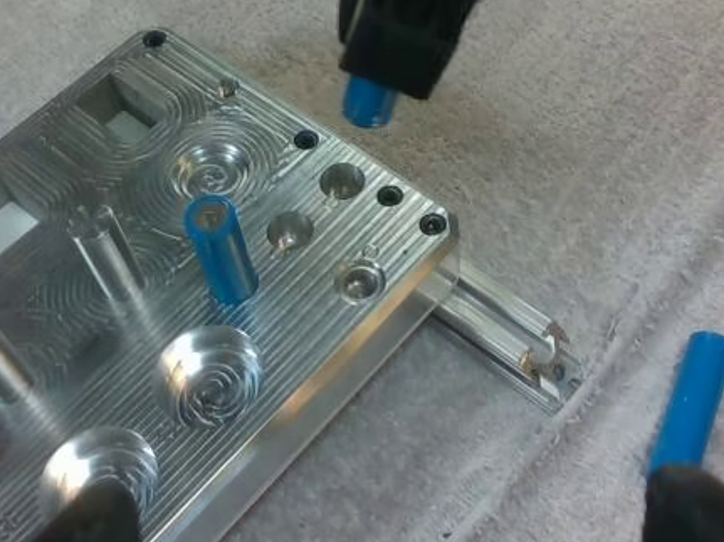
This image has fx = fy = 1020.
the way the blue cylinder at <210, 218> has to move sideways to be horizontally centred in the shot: right.
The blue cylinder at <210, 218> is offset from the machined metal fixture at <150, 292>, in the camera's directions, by 2.8 cm right, 2.8 cm up and 4.0 cm back.
